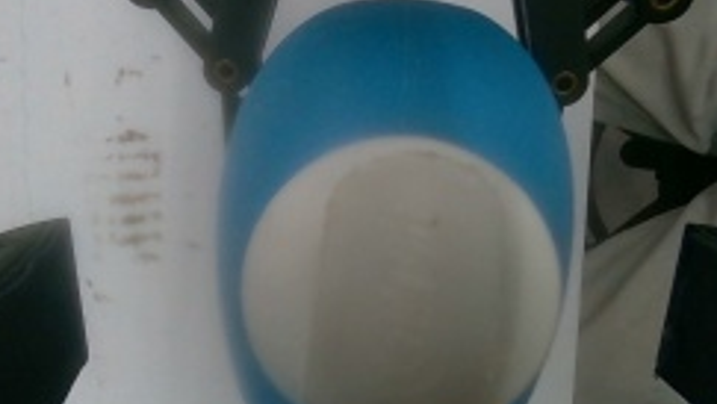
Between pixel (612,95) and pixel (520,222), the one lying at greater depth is pixel (612,95).
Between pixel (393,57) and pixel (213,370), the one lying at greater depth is pixel (213,370).
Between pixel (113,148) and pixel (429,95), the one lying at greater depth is pixel (113,148).
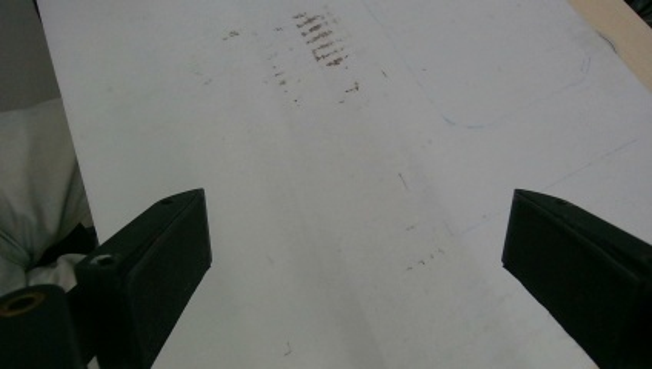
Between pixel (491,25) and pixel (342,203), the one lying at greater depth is pixel (491,25).
